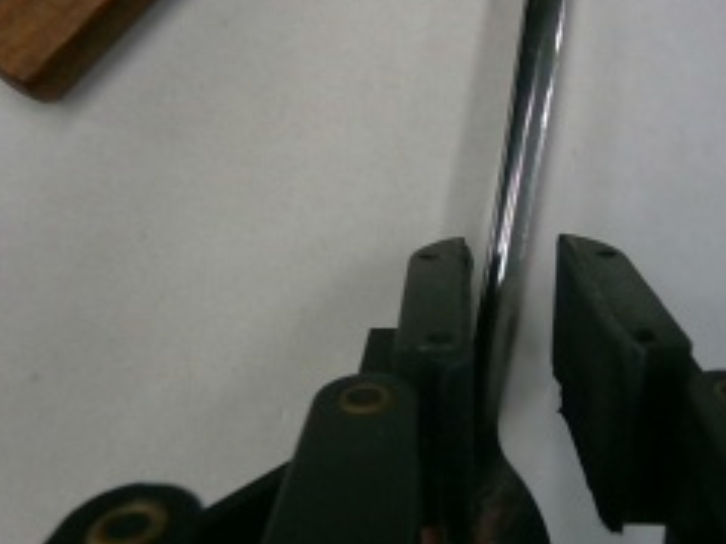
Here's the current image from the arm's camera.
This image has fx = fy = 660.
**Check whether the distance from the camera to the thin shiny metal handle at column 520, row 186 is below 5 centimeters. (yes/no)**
no

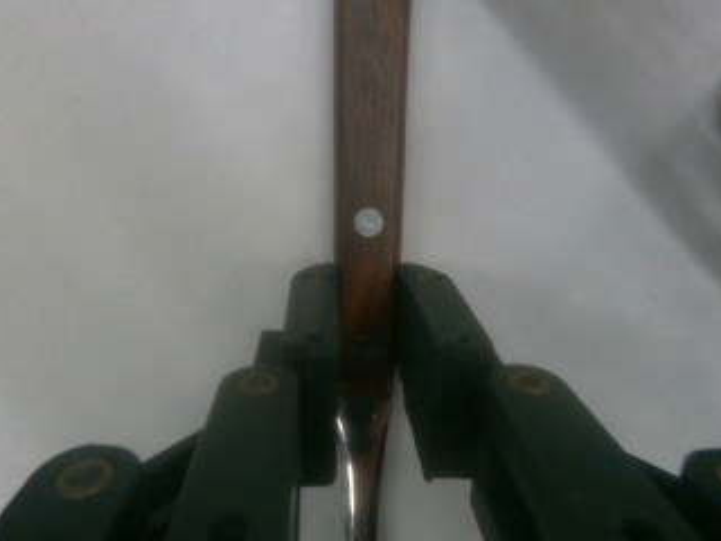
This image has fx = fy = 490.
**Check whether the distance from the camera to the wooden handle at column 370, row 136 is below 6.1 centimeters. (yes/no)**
no

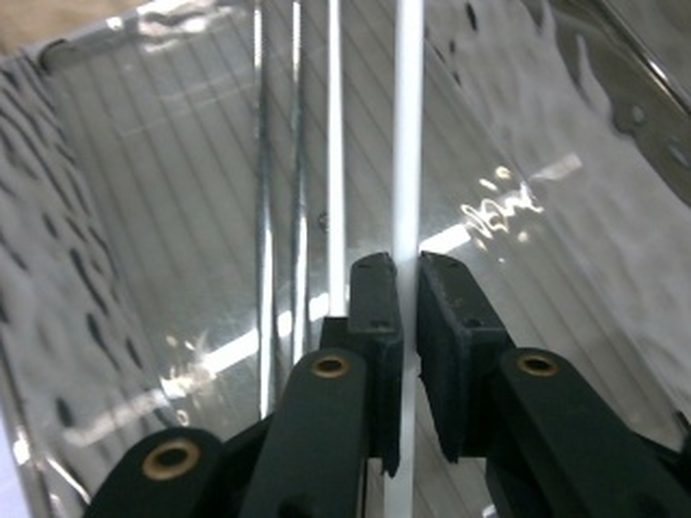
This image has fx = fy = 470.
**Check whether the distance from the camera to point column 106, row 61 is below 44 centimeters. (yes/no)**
yes

